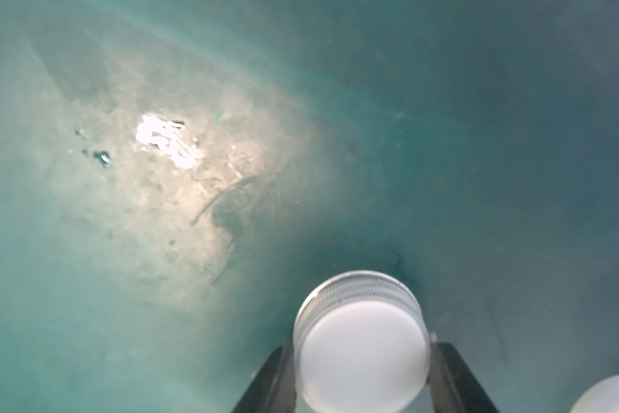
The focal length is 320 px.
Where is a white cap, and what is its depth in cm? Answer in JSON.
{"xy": [360, 337], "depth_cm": 8.7}
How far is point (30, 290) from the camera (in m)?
0.089
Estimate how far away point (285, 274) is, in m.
0.096
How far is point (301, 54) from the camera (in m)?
0.084
